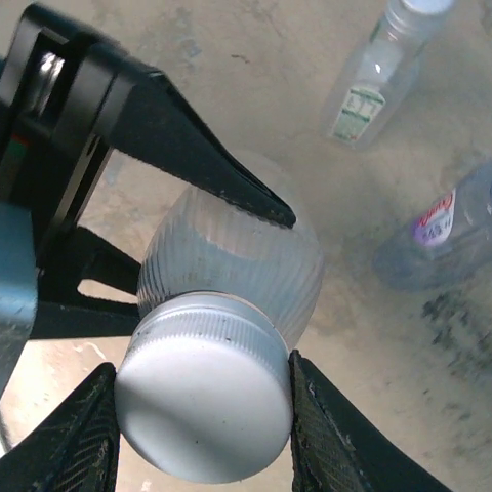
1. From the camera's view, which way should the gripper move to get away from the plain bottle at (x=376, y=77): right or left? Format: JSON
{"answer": "left"}
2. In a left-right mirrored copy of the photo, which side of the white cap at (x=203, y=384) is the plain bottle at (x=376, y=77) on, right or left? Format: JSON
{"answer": "left"}
